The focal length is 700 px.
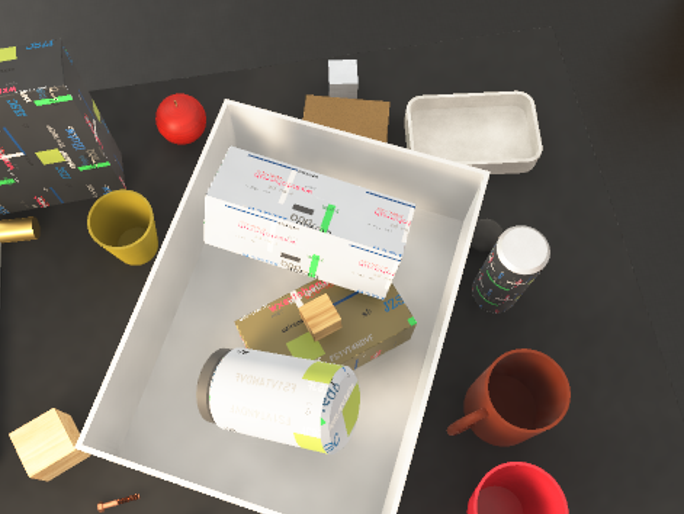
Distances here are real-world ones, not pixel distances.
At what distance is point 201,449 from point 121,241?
270mm

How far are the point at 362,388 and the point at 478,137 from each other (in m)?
0.357

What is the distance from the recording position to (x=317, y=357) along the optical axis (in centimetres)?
72.3

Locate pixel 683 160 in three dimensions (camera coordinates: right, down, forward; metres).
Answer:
(0.851, -0.240, 1.796)

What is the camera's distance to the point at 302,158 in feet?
2.754

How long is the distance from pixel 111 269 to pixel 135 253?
0.064 metres

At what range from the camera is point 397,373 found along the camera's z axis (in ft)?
2.579

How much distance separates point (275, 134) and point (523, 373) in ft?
1.263

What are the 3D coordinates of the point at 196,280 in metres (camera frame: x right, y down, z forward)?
(-0.172, 0.028, 0.822)

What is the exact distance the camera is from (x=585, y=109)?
1.846 metres

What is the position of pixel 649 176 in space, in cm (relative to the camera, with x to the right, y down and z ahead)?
(76.2, -19.8, 177.6)

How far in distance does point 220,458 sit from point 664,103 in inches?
62.68

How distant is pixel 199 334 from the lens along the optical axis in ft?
2.615

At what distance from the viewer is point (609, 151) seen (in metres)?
1.800

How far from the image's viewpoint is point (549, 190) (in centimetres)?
88.1

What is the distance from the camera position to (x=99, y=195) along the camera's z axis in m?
0.859

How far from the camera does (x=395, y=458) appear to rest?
29.56 inches
